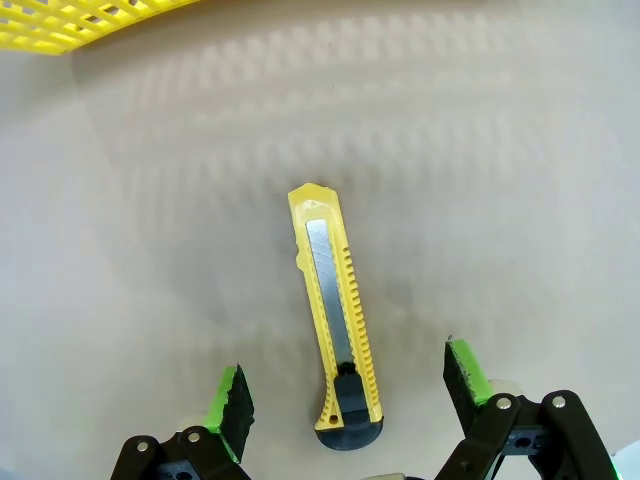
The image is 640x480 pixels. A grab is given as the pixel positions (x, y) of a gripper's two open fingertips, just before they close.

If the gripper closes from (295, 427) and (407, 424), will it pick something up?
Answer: No

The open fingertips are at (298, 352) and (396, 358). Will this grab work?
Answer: Yes

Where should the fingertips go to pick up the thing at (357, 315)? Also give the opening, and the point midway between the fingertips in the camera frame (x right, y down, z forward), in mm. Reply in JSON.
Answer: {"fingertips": [[294, 334], [390, 327]], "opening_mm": 47, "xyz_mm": [12, 43, 174]}

